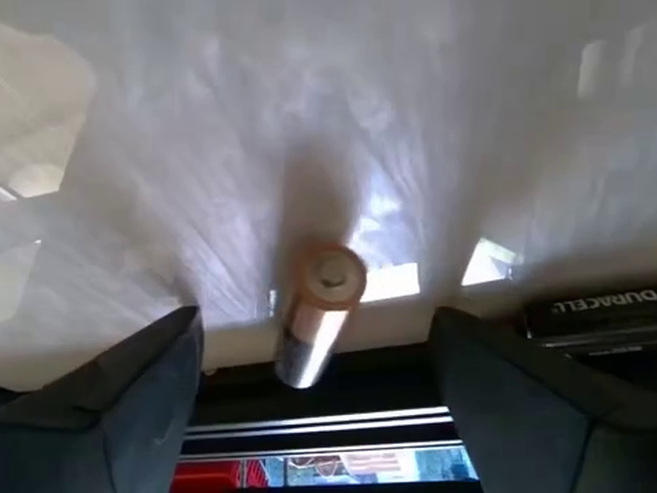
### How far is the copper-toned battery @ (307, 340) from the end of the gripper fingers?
Roughly 11 millimeters.

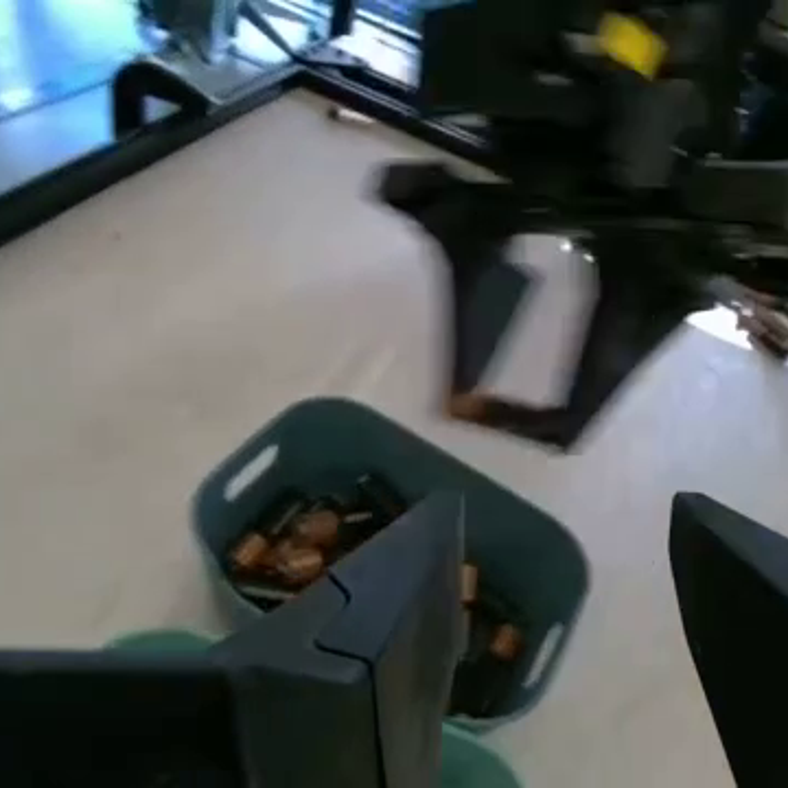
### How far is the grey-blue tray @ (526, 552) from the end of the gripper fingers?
Roughly 221 millimeters.

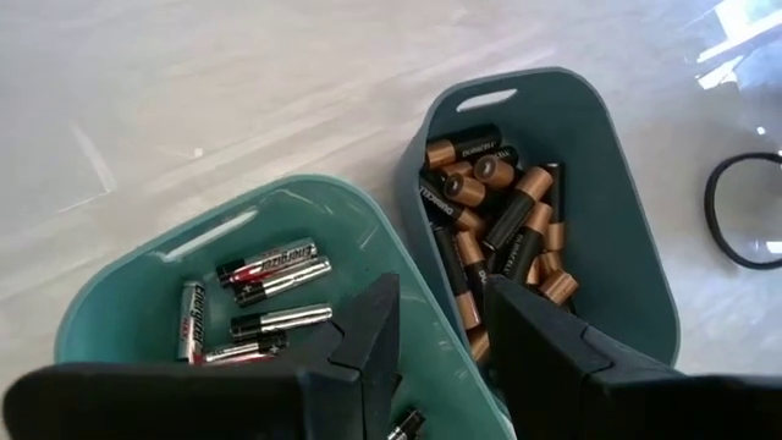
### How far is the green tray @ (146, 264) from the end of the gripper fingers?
Roughly 87 millimeters.

